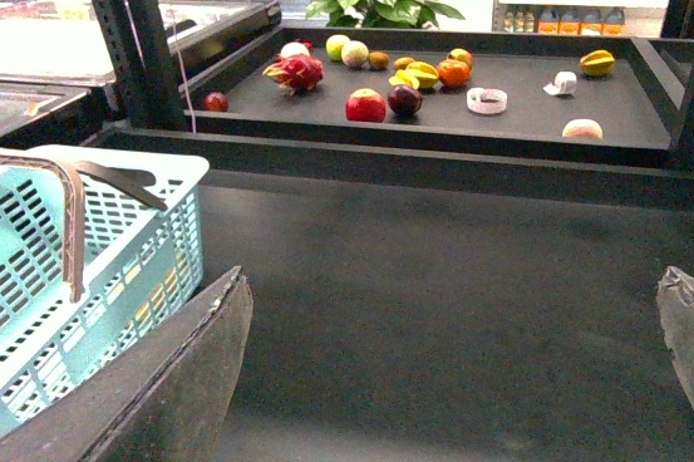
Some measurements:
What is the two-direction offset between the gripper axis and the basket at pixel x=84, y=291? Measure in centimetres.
left by 28.6 cm, down by 24.2 cm
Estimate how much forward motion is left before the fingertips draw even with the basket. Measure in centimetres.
24.3 cm
